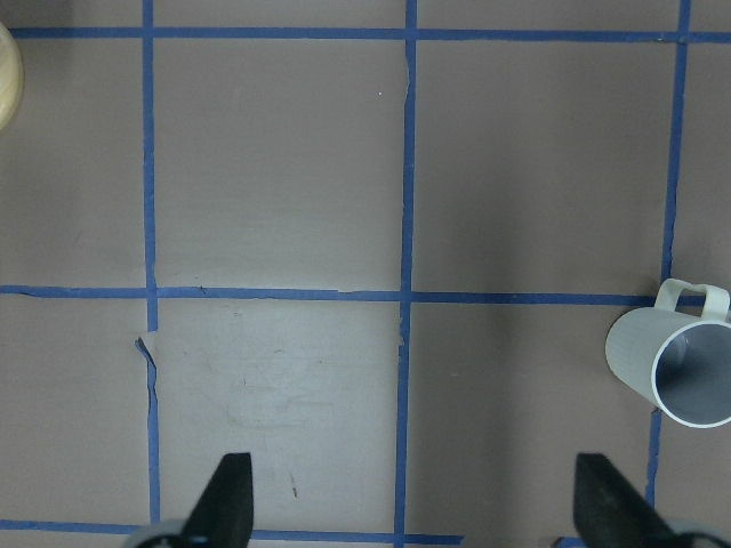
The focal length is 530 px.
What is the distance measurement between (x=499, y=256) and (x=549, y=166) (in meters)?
0.09

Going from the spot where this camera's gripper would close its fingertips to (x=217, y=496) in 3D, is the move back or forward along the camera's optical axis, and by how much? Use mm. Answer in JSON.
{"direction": "back", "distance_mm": 38}

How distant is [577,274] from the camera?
19.49 inches

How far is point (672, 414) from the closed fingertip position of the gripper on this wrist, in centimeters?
33.9

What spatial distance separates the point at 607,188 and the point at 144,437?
50.0 cm

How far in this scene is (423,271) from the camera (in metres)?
0.50

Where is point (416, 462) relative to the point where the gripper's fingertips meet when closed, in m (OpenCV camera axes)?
(0.034, 0.124, 0.354)

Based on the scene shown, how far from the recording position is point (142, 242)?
0.50m

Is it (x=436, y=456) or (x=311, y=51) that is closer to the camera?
(x=311, y=51)

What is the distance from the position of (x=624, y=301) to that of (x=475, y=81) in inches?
9.72

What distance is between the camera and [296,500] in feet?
1.71

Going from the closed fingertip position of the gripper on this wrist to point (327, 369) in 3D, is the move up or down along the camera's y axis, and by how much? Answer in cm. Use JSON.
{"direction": "down", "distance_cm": 3.2}

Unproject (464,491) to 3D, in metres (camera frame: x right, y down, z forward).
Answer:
(0.093, 0.210, 0.516)

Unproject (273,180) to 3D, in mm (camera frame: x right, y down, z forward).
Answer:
(-88, -89, 493)

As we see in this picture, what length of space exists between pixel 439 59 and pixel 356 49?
0.07m

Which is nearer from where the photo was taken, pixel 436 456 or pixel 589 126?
pixel 589 126

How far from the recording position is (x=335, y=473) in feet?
1.70

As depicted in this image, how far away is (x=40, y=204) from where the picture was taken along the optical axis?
0.50 meters

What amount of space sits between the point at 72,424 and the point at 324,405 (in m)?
0.25

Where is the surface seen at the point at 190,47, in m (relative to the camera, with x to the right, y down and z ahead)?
(-0.163, -0.210, 0.484)

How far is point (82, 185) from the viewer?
19.59 inches

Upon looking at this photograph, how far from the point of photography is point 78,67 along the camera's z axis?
0.49 metres

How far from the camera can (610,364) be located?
0.49 meters

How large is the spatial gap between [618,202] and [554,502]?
0.965 feet
